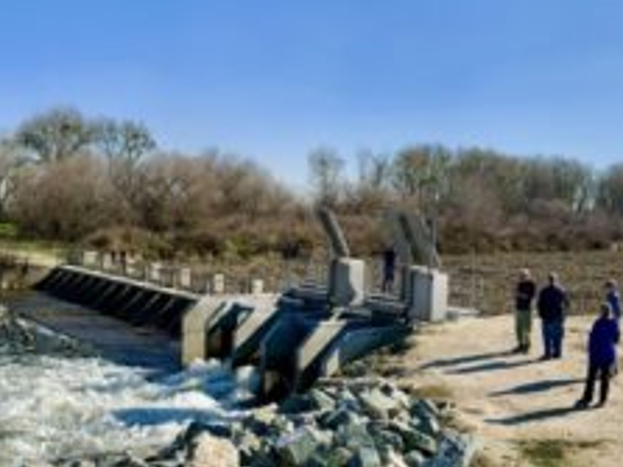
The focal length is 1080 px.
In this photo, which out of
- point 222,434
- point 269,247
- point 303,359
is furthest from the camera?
point 269,247

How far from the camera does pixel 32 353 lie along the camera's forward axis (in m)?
24.7

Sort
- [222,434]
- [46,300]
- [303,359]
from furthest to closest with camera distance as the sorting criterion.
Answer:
[46,300] → [303,359] → [222,434]

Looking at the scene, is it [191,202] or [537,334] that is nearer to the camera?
[537,334]

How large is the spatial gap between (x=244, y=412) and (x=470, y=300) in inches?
473

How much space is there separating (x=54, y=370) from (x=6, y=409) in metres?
4.75

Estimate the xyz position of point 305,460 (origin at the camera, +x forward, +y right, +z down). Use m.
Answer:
(11.02, -0.07, 2.32)

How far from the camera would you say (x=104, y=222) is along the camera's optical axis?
2486 inches

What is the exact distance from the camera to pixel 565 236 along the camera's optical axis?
78852 mm

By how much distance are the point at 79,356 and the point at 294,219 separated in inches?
1769

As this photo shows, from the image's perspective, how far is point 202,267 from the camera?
50.9 metres

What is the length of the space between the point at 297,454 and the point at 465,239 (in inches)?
2425

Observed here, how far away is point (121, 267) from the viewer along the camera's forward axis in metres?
39.4

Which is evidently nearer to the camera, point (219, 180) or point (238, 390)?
point (238, 390)

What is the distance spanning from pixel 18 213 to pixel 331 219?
45.8 meters

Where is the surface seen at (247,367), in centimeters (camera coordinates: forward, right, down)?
(2174, -133, 272)

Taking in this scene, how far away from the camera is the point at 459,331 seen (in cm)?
2079

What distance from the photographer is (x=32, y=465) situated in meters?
12.0

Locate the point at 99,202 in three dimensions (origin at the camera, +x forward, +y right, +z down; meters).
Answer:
(63.71, -12.75, -1.83)

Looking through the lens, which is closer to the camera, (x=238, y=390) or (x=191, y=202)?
(x=238, y=390)

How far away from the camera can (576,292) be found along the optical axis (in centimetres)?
3421

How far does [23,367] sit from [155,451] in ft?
31.5

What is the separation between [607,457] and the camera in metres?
11.6
